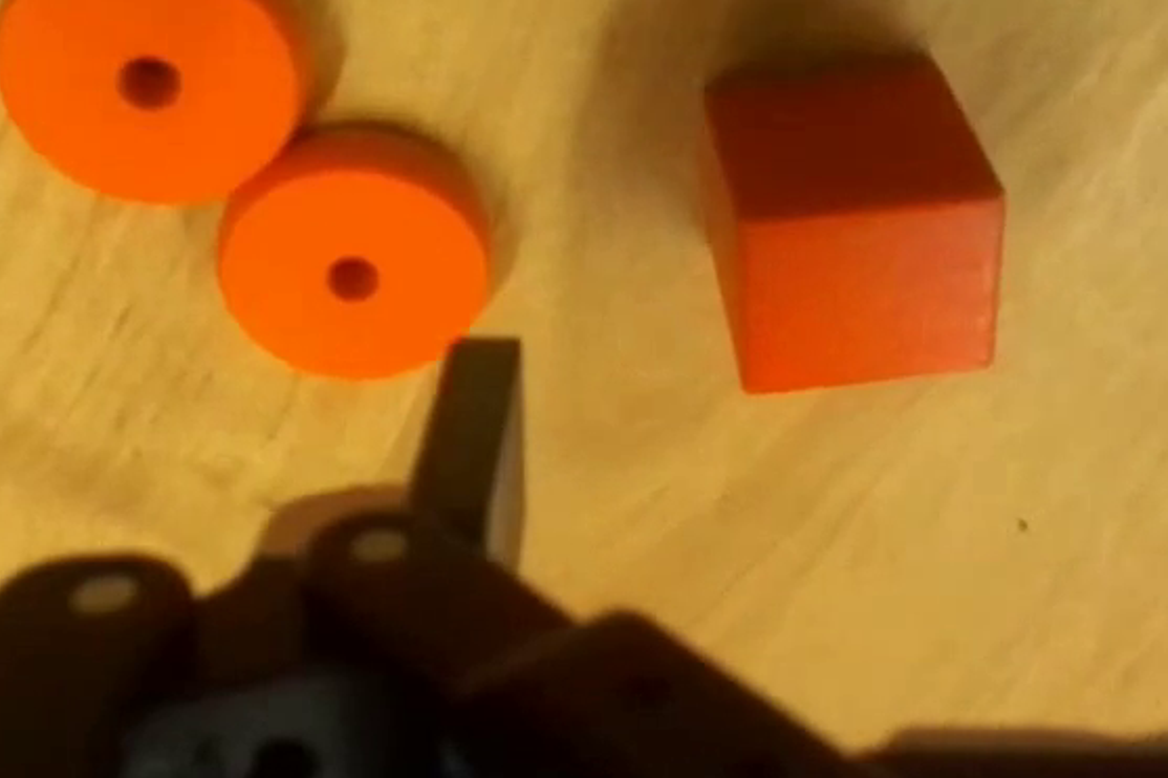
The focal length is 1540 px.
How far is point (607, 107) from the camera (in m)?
0.206
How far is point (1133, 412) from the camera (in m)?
0.247
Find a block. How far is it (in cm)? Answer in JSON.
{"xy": [871, 294], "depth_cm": 18.3}
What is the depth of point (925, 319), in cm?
18.7
